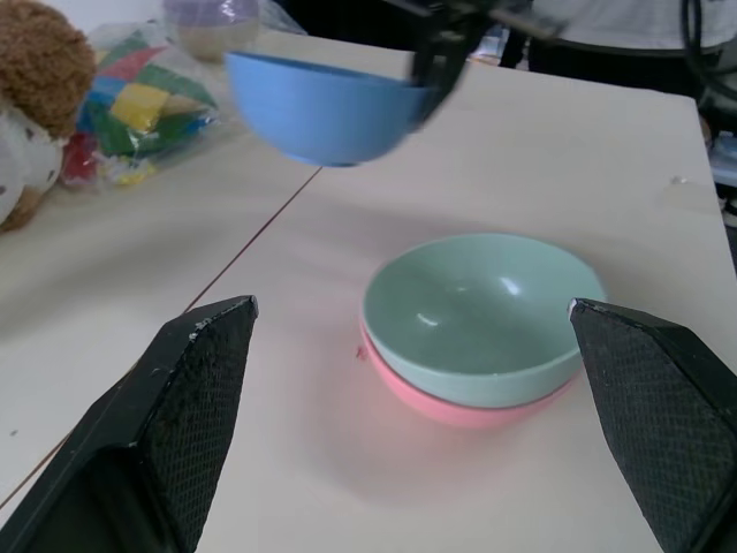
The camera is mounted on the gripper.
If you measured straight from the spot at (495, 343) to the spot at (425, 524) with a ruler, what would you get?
11.5cm
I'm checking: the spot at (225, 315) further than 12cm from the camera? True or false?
false
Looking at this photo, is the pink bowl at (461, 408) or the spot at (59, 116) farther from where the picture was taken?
the spot at (59, 116)
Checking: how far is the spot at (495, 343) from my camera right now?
28.4cm
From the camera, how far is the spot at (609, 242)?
37.9cm
